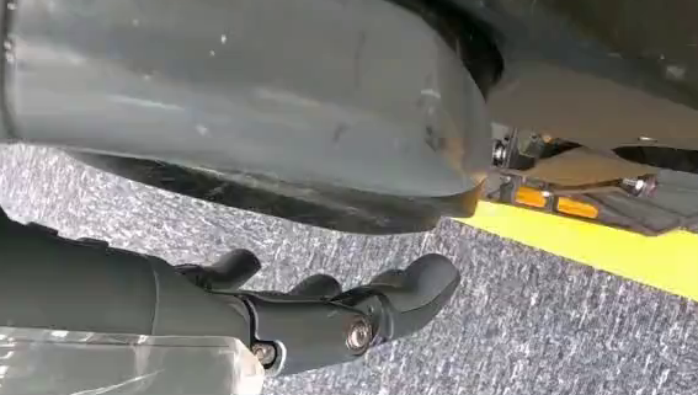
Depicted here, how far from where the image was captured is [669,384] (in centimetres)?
60.5

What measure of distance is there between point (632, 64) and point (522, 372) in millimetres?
624

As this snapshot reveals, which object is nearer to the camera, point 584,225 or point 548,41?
point 548,41

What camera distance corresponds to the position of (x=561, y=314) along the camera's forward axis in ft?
2.184

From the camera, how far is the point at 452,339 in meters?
0.724

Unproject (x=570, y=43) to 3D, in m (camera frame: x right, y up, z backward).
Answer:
(0.047, 0.033, -0.115)

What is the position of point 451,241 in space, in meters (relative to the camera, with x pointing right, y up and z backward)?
(0.138, -0.060, -0.741)

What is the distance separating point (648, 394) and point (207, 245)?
0.680 m

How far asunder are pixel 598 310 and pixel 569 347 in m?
0.056

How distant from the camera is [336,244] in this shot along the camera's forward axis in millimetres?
821

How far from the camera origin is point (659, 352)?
0.613m

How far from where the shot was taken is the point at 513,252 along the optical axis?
70.2 centimetres

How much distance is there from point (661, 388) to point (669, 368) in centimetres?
2.3

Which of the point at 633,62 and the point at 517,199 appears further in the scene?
the point at 517,199

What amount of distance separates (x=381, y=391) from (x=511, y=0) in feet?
2.390

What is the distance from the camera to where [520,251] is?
27.46 inches

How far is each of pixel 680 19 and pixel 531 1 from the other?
0.051 metres

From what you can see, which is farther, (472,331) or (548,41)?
(472,331)

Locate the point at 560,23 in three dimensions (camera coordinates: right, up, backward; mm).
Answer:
(43, 36, -110)

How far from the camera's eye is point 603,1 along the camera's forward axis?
0.115 metres

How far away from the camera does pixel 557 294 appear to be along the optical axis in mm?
670
